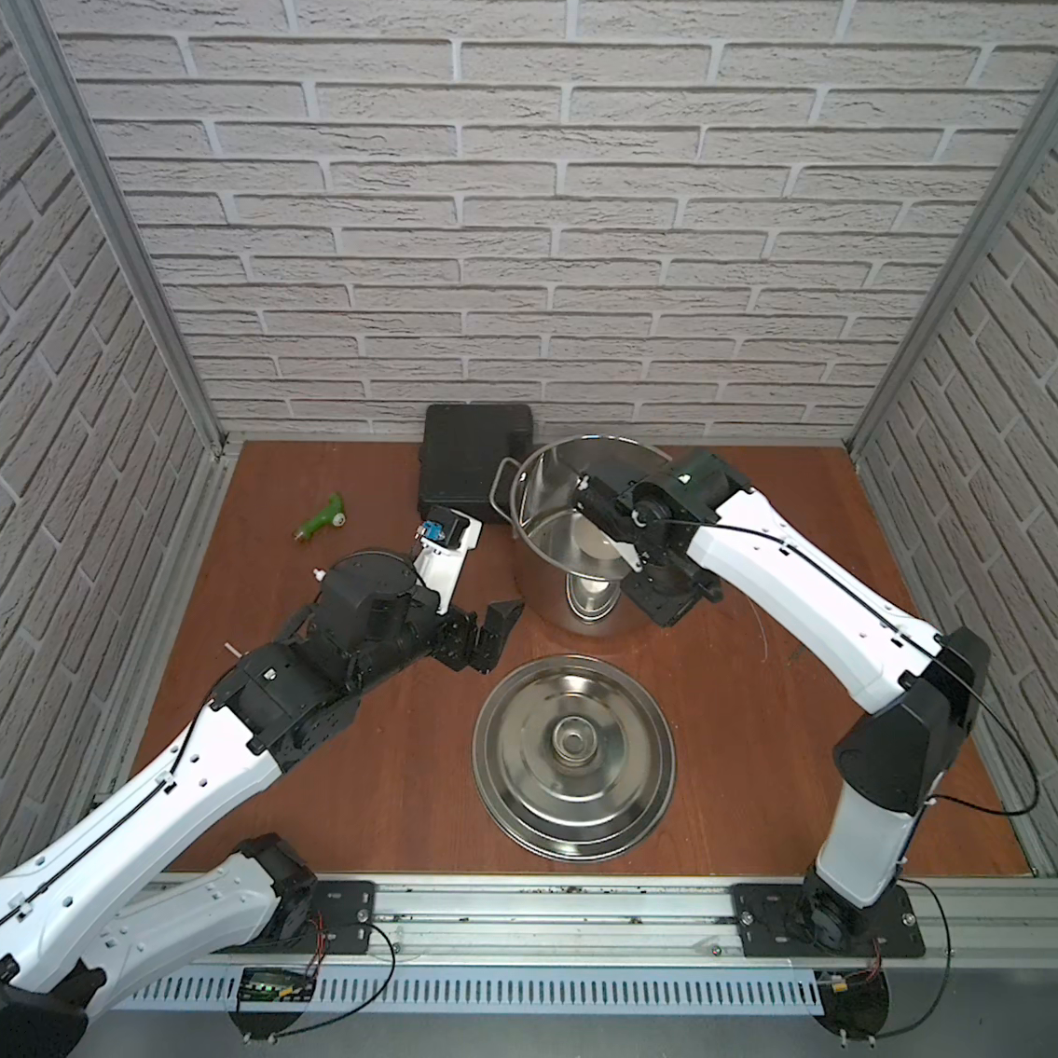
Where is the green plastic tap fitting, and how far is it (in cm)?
(332, 513), 109.7 cm
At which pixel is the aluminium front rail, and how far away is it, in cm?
(545, 924), 79.0 cm
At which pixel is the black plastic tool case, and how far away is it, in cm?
(463, 445), 116.0 cm
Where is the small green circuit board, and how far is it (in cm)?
(253, 983), 73.6 cm
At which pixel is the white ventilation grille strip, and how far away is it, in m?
(182, 990), 0.715 m
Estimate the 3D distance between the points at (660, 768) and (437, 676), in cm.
31.9
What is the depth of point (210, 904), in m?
0.58
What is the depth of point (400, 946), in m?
0.74
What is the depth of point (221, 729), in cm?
47.8
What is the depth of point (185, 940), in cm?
54.2
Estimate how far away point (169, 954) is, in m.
0.53
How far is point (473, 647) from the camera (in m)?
0.63
